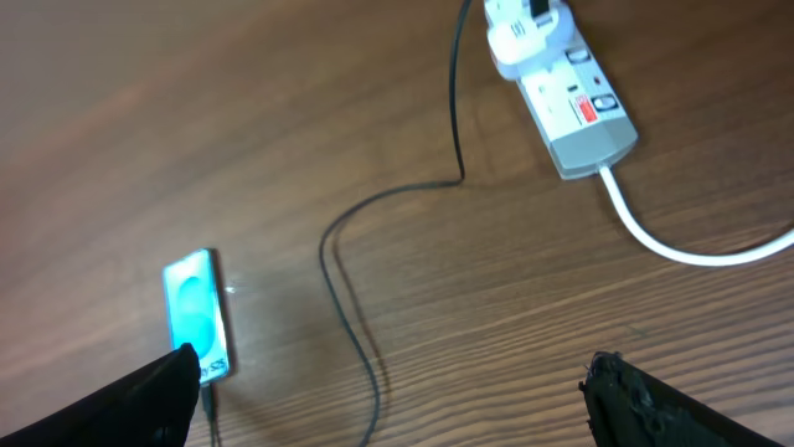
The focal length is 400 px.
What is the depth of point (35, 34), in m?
0.758
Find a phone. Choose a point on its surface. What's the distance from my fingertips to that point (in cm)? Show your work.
Where the fingertips would meet: at (392, 370), depth ≈ 9.5 cm
Phone: at (196, 327), depth ≈ 43.4 cm
Forward = object depth − fingertip depth = 43.4 − 9.5 = 33.9 cm
Right of the fingertips ≈ -21.3 cm
Down from the fingertips ≈ 7.9 cm
Total distance = √(forward² + right² + down²) = √(33.9² + (-21.3)² + 7.9²) = 40.8 cm
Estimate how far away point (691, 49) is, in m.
0.350
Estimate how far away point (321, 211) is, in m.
0.431
